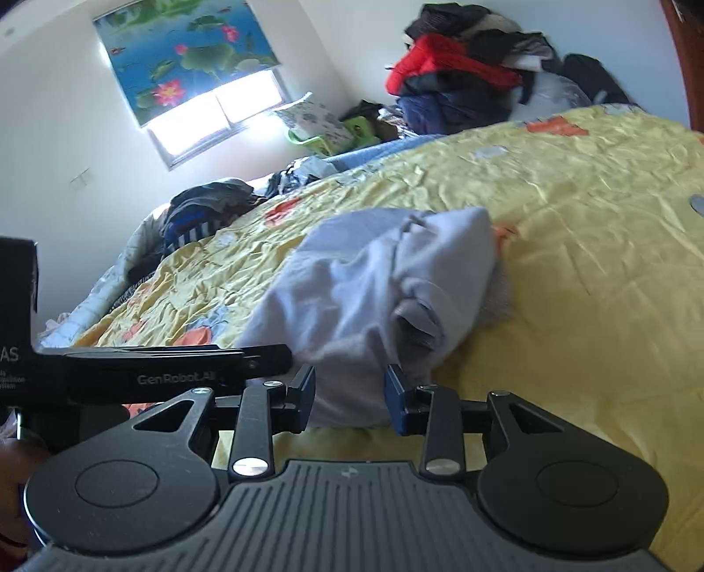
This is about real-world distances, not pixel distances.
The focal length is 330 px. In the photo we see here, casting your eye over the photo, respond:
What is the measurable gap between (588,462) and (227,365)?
0.147 metres

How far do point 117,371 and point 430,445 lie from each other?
121mm

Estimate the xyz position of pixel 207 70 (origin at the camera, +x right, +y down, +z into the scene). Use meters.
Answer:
(-1.035, -1.652, 1.834)

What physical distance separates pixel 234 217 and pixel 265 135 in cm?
171.2

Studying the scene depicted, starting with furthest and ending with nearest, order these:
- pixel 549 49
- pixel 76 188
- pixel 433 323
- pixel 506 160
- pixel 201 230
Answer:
pixel 76 188
pixel 549 49
pixel 201 230
pixel 506 160
pixel 433 323

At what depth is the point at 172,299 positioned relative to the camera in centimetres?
53.4

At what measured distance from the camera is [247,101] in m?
2.126

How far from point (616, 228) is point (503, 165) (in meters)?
0.236

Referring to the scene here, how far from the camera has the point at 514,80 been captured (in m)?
1.158

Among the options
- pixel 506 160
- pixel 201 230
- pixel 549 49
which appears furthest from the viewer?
pixel 549 49

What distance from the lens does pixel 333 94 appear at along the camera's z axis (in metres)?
2.495

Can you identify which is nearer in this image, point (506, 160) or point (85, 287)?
point (506, 160)

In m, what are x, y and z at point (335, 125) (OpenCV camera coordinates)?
(-0.086, -1.215, 2.135)

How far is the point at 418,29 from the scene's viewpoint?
1.230 m

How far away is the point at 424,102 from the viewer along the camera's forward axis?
4.195ft

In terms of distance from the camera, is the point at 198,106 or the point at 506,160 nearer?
the point at 506,160

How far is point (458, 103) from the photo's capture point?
119.3cm

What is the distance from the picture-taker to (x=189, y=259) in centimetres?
68.7

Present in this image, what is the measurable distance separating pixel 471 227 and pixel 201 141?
2370mm

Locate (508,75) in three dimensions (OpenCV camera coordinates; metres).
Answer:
(0.759, -1.032, 1.147)

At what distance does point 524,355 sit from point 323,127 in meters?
2.261

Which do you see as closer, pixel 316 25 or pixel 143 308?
pixel 143 308

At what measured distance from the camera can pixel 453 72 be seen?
3.764ft
